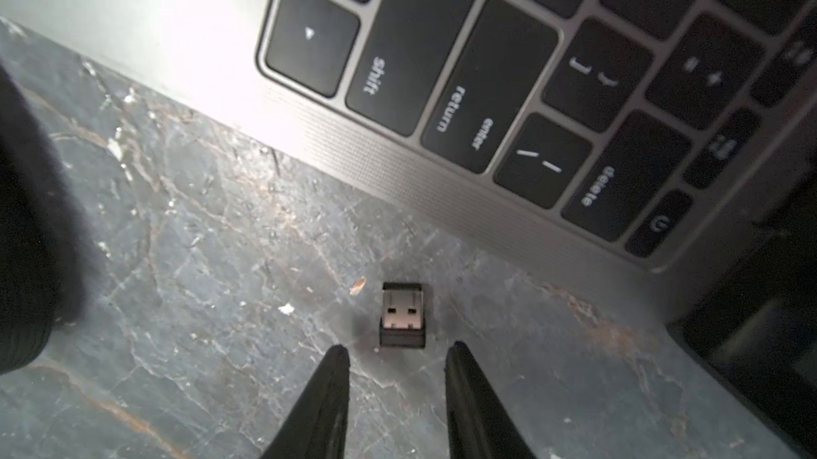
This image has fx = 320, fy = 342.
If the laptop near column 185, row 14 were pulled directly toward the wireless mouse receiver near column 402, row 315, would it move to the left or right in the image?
Right.
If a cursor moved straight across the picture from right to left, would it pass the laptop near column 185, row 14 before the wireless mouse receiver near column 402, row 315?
No.
